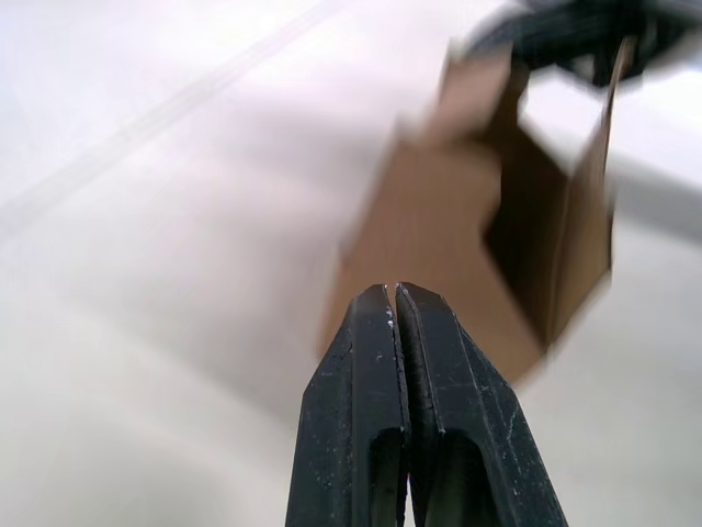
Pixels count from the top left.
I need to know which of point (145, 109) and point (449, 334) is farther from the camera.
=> Point (145, 109)
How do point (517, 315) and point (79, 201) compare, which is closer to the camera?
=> Point (517, 315)
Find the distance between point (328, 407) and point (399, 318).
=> 2.5 centimeters
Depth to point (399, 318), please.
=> 8.1 centimeters
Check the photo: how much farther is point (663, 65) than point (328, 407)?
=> 14.8 centimeters
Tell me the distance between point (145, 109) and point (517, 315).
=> 27.1 centimeters
